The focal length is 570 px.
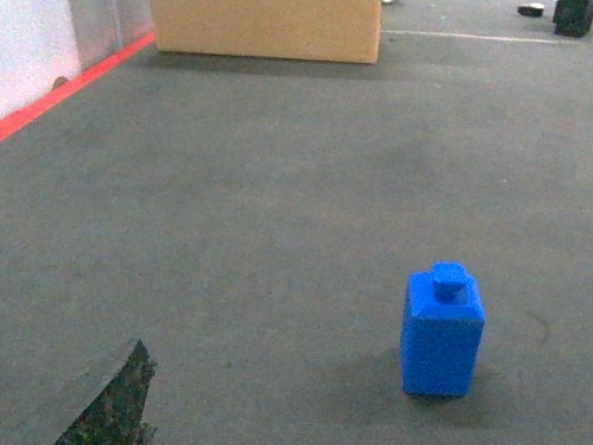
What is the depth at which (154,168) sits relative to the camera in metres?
0.712

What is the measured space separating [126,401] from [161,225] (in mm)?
506

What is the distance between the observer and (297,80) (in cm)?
104.6

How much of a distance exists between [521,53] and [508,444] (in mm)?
1163

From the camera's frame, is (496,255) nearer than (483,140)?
Yes

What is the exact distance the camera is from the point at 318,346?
41.8 centimetres

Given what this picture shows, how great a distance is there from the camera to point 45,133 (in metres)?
0.813

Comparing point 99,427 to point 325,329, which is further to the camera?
point 325,329

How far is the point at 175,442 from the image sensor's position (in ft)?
1.141

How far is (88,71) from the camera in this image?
3.606 ft

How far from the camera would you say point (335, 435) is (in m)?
0.348

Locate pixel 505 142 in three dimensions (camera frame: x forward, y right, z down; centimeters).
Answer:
(78.8, 30.0, -11.4)

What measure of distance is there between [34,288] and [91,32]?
78.2 centimetres

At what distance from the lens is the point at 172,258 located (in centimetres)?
52.9

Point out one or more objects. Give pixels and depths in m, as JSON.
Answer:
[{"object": "dark worktop", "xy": [306, 170], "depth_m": 0.700}]

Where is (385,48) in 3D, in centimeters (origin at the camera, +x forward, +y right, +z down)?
(129.7, 20.7, -40.2)

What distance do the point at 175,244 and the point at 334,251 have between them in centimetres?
15.2

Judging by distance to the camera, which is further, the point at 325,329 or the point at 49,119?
the point at 49,119
